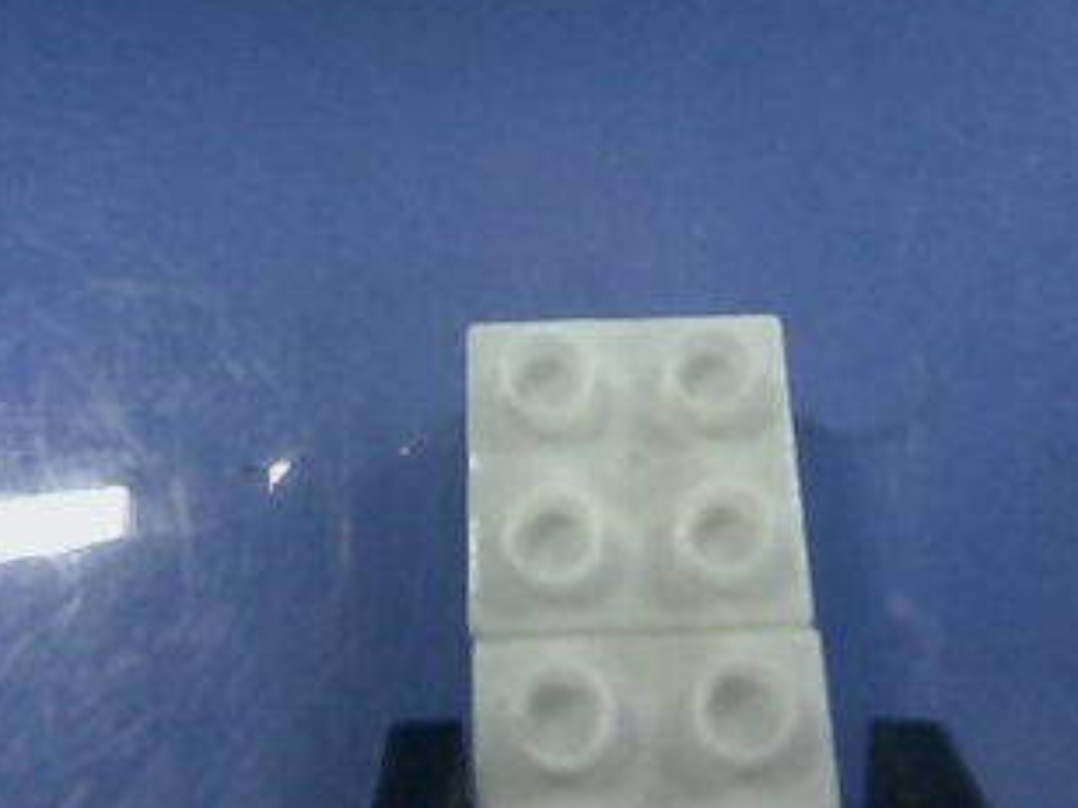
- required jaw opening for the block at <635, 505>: 31 millimetres
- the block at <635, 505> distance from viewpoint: 156 millimetres
